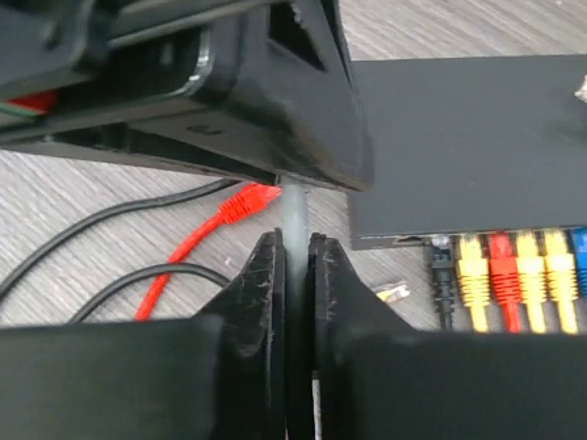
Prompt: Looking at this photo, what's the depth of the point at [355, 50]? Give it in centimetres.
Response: about 30.5 cm

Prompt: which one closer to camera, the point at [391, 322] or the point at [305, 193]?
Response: the point at [391, 322]

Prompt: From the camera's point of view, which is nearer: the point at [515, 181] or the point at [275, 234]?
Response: the point at [275, 234]

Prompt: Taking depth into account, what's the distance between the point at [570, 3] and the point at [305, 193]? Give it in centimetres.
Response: about 28.8 cm

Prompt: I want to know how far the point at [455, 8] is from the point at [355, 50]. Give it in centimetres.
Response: about 7.3 cm

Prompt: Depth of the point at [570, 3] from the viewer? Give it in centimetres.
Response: about 31.5 cm

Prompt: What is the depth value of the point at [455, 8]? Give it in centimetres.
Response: about 31.4 cm

